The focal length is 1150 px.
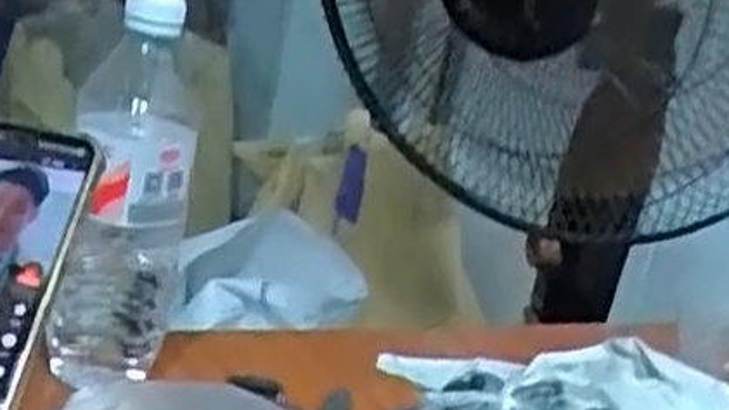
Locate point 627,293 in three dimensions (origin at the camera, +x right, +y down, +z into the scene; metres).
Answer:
(0.220, 0.075, 0.986)

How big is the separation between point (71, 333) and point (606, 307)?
530mm

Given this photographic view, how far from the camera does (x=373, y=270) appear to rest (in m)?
1.553

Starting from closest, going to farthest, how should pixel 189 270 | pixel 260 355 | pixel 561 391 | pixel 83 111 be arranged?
pixel 83 111
pixel 561 391
pixel 260 355
pixel 189 270

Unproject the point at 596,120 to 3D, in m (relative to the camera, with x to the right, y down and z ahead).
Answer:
(0.200, -0.073, 1.019)

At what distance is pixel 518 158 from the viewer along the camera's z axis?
39.89 inches

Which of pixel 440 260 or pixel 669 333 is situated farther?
pixel 440 260

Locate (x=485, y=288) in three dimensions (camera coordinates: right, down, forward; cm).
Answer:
(16.3, 11.3, 157.1)

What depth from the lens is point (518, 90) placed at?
1007 millimetres

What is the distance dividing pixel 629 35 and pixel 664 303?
0.732 feet

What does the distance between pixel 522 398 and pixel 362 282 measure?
0.831 m

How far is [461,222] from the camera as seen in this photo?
152.4cm

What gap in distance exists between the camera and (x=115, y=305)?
0.643 meters

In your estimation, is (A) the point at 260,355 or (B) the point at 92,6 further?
(B) the point at 92,6

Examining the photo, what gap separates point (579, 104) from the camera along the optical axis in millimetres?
1005

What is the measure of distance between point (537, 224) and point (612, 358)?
243 millimetres

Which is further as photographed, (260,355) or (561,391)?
(260,355)

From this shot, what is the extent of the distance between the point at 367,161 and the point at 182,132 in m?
1.019

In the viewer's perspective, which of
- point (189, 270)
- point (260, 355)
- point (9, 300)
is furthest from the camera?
point (189, 270)

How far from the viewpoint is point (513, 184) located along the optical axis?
102.0 centimetres

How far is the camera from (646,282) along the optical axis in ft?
3.182

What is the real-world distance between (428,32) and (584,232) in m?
0.317

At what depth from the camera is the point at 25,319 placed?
0.498 m
